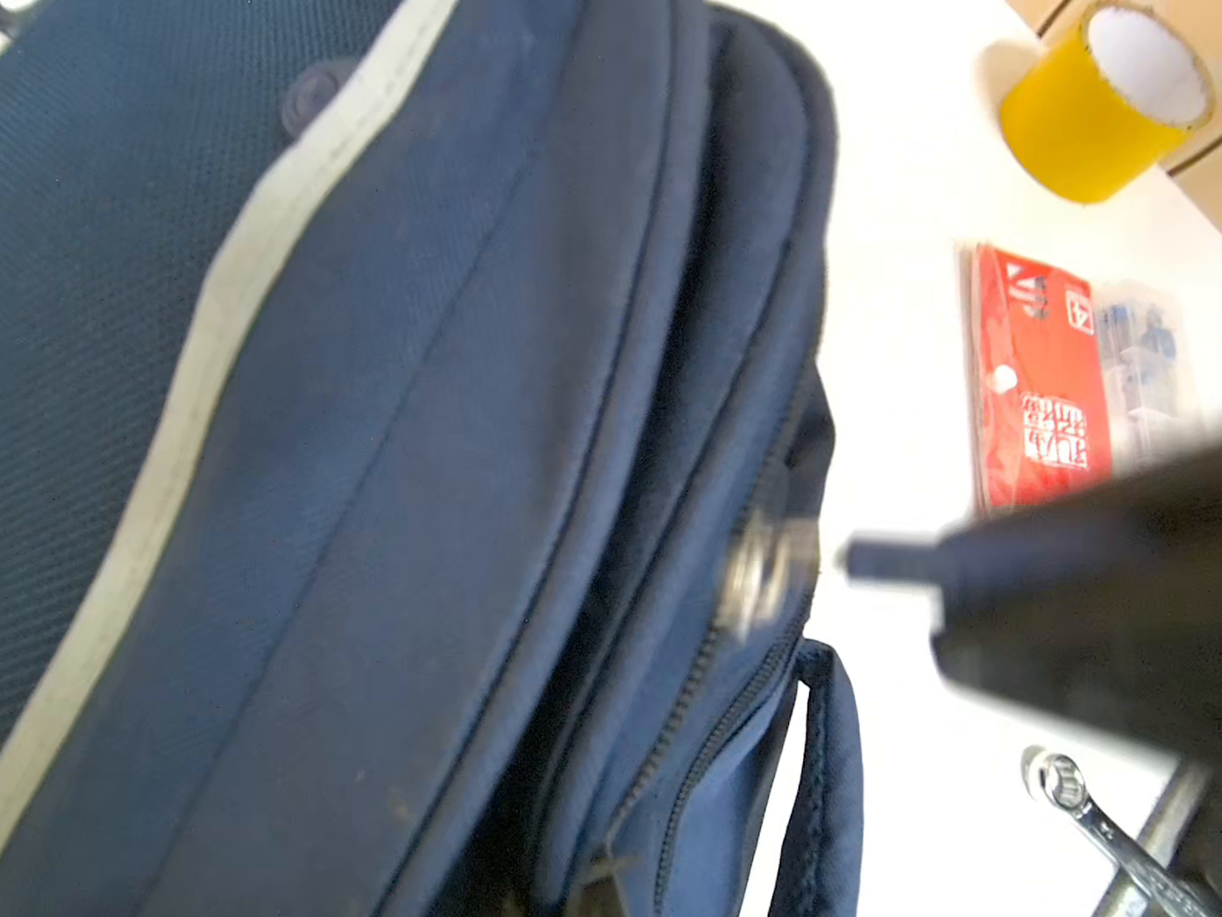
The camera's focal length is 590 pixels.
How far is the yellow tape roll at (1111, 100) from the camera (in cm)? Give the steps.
Actual span: about 8.2 cm
Opposite edges: (1051, 51), (1158, 159)
Apparent span = sqrt((1158 - 1051)^2 + (159 - 51)^2) = 152 px
Distance from the camera = focal length * actual span / apparent span = 590 * 8.2 / 152 = 31.8 cm
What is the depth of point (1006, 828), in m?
0.24
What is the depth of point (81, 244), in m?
0.09
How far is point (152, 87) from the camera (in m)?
0.10
